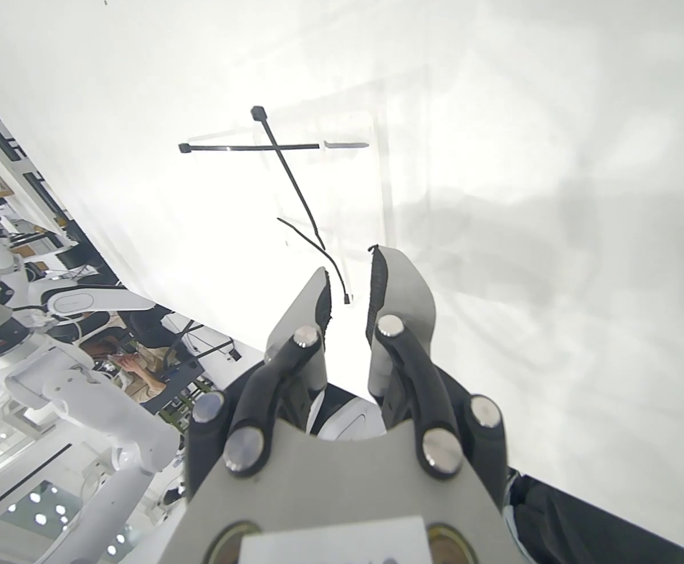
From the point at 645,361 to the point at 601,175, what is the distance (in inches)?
3.47

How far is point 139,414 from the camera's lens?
2.079 ft

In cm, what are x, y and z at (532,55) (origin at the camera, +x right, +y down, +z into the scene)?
(6.4, -7.6, 8.1)

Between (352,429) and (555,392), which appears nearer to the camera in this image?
(555,392)

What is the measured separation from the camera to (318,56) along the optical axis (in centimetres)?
11.9

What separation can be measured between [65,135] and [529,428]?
1.983 ft

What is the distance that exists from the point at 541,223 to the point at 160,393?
3.246 meters

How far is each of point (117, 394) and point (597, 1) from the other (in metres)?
0.822

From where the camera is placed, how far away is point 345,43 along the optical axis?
110 millimetres

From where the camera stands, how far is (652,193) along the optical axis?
8.2 cm

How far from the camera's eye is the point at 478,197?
113 millimetres

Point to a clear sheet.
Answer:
(381, 173)

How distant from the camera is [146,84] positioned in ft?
0.656

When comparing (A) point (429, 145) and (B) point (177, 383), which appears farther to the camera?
(B) point (177, 383)

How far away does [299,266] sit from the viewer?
0.215 m

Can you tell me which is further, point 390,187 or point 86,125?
point 86,125

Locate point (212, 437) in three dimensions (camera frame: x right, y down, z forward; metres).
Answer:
(-0.033, 0.040, 0.069)

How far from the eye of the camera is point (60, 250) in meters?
2.573
